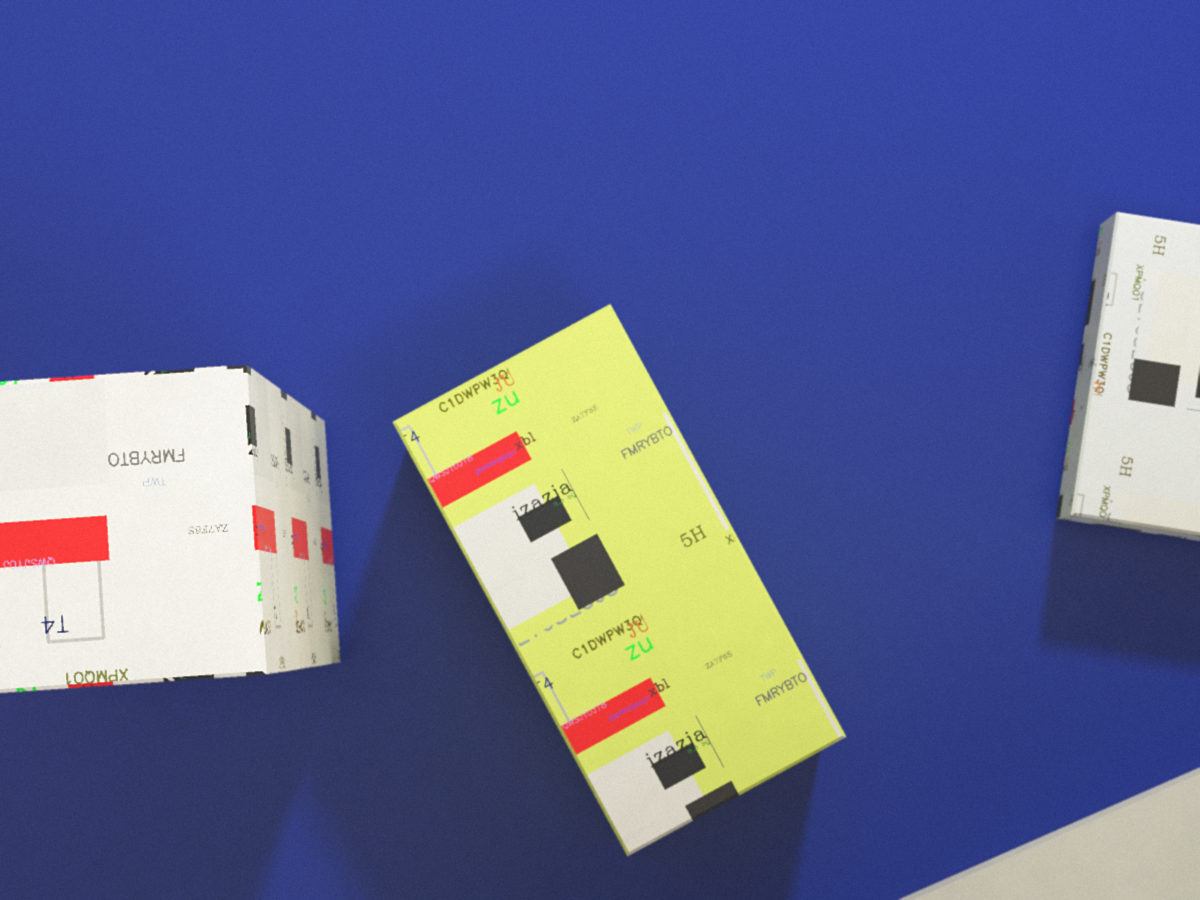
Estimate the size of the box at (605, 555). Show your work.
Real size ≈ 12.3 cm
Edge pixels: (501, 364), (736, 796)
Apparent size = √((736 - 501)² + (796 - 364)²) = 492 px
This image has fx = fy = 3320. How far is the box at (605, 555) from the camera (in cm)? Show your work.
Depth = focal length · real size / apparent size = 3320 · 12.3 / 492 = 83.0 cm
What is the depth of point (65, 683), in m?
0.71
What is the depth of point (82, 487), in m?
0.71
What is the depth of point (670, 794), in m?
0.83
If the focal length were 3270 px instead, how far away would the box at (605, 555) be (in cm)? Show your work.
Depth = focal length · real size / apparent size = 3270 · 12.3 / 492 = 81.8 cm
